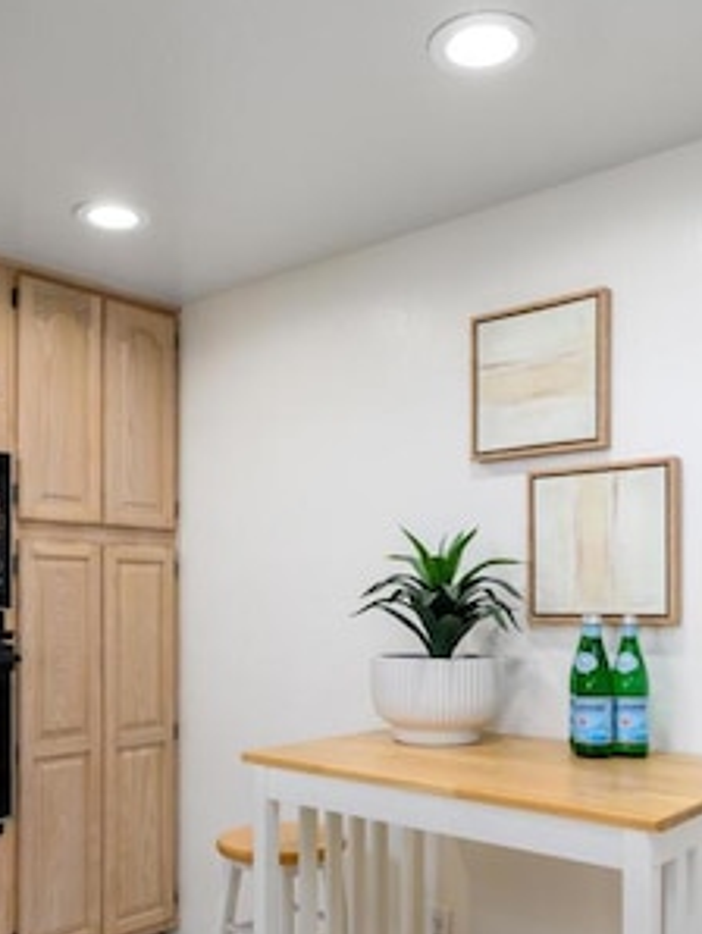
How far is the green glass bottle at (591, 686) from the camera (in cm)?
199.4
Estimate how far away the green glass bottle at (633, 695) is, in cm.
195.9
